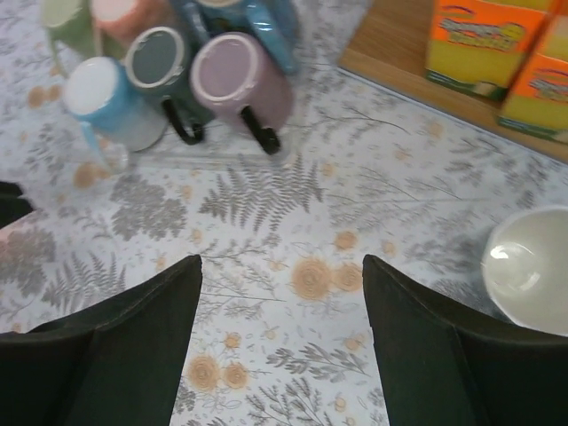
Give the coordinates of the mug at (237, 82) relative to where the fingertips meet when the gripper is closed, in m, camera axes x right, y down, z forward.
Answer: (-0.044, -0.150, 0.187)
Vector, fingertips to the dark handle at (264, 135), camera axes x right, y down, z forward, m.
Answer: (-0.018, -0.103, 0.208)
